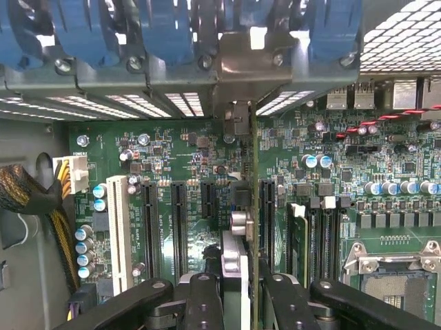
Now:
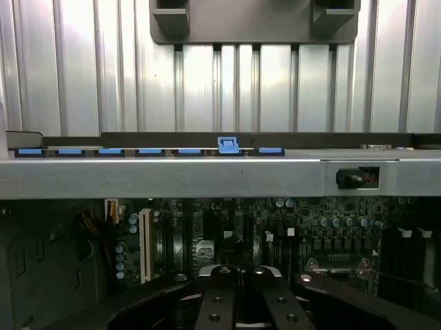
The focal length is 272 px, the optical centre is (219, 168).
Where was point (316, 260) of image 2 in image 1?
[363, 244]
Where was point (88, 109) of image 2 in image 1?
hidden
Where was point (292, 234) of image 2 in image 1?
[332, 205]
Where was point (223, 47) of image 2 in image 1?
out of view
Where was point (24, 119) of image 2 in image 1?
out of view
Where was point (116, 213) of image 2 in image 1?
[70, 179]
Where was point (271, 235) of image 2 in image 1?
[302, 207]
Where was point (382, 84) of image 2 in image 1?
out of view
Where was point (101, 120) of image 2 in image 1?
hidden
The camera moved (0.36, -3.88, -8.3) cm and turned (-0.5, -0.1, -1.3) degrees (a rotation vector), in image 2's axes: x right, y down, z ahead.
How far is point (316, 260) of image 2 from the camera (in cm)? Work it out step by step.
In image 1: (363, 244)
Lens distortion: small
Corrected for the turn = (363, 244) rotated by (0.5, 0.1, 1.3) degrees = (362, 245)
Parallax in x = 362 - 316 = 46 px
Pixels from centre = 362 - 219 = 143 px
Depth = (focal length · move right - pixels from centre · move ahead) / parallax = (272 · 0.36 - 143 · (-8.3)) / 46 = (97.92 - (-1186.9)) / 46 = 1284.82 / 46 = 27.9 cm
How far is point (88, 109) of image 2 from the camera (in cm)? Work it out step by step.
In image 1: hidden, so can't triangulate
Estimated depth ≈ 27.7 cm
